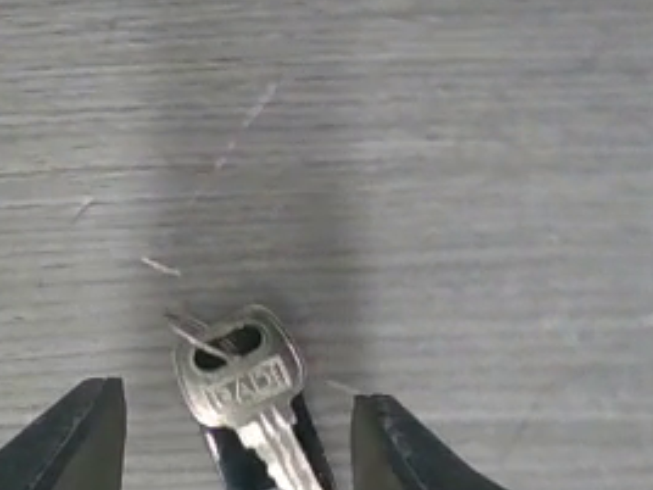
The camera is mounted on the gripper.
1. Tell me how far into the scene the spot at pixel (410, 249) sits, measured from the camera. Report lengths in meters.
Approximately 0.191m.
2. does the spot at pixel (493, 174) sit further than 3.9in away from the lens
yes
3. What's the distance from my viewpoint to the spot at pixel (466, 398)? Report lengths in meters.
I'd estimate 0.195m.
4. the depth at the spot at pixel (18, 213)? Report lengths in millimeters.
Roughly 189mm.
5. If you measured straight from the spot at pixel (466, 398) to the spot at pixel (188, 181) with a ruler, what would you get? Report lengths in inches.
That's roughly 2.8in.
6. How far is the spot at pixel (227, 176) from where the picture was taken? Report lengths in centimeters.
It's about 18.9cm away.
